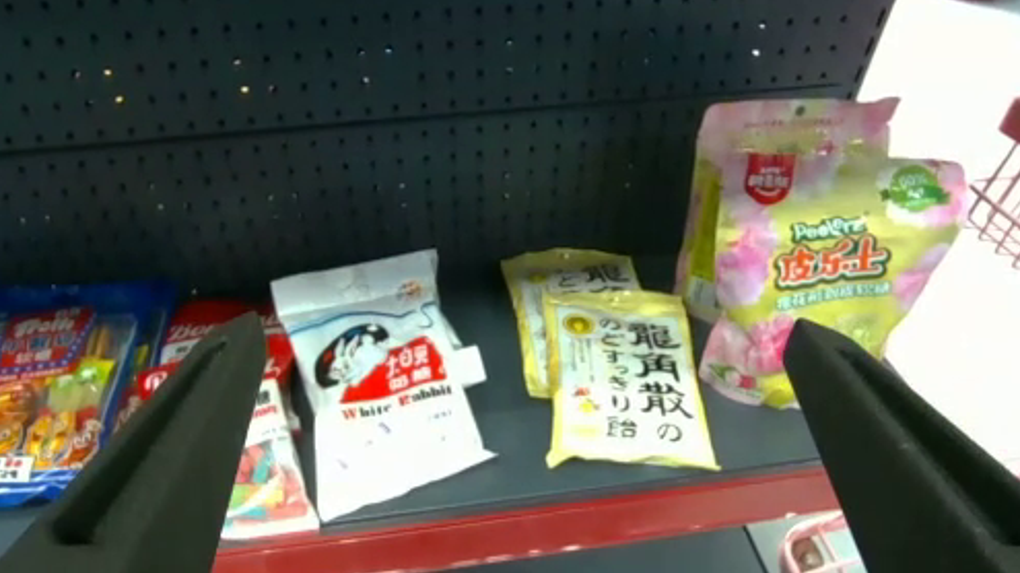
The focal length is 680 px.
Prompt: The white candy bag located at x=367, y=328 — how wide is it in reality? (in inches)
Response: 4.7

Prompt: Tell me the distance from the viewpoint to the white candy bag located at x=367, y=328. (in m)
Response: 0.559

